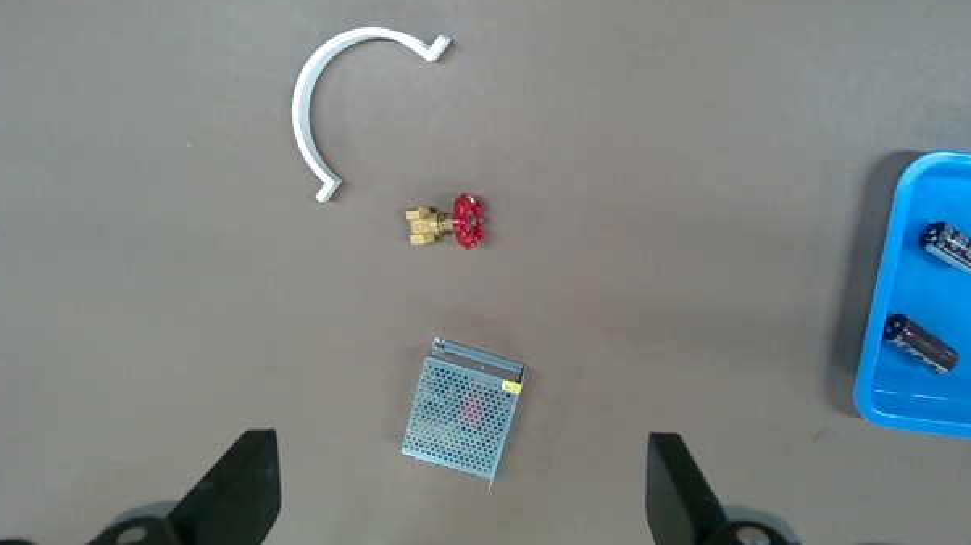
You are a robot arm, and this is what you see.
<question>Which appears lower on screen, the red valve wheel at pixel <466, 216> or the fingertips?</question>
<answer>In the picture, the fingertips appear lower than the red valve wheel at pixel <466, 216>.</answer>
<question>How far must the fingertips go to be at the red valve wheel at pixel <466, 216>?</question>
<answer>The red valve wheel at pixel <466, 216> is 422 mm away.</answer>
